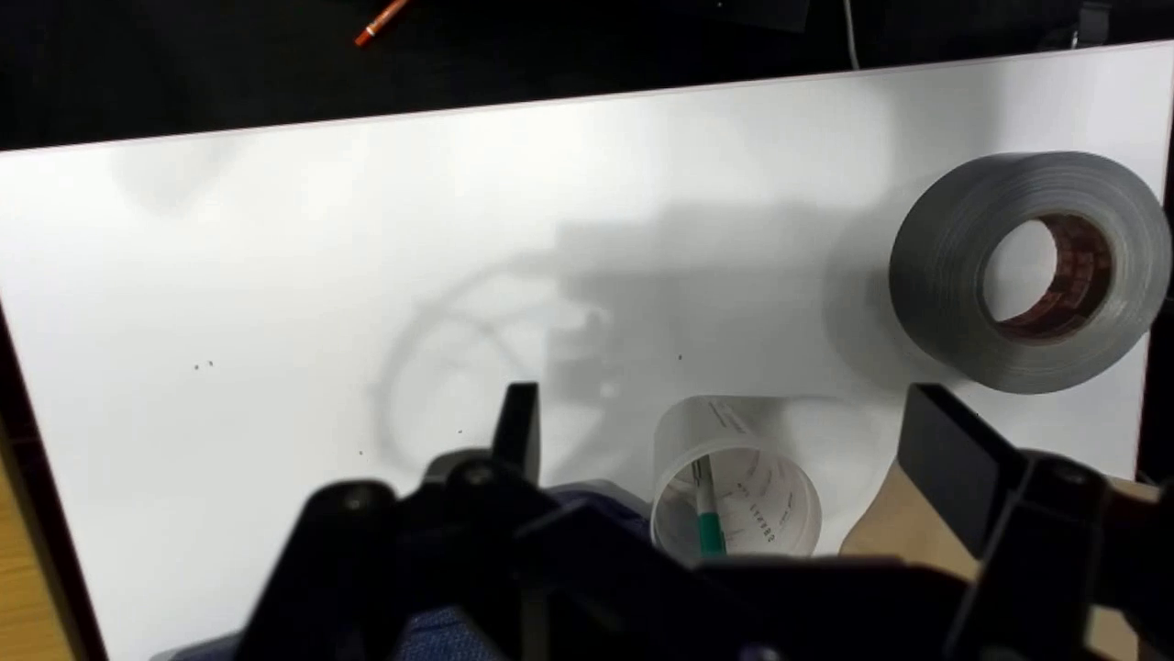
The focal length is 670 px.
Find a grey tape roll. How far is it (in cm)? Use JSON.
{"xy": [945, 276], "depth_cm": 38.7}
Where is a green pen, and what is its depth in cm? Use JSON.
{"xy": [706, 508], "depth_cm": 41.5}
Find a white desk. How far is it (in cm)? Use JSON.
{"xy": [239, 285], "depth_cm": 43.5}
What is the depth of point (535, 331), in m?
0.45
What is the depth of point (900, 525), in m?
0.48
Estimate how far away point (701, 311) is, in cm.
44.7
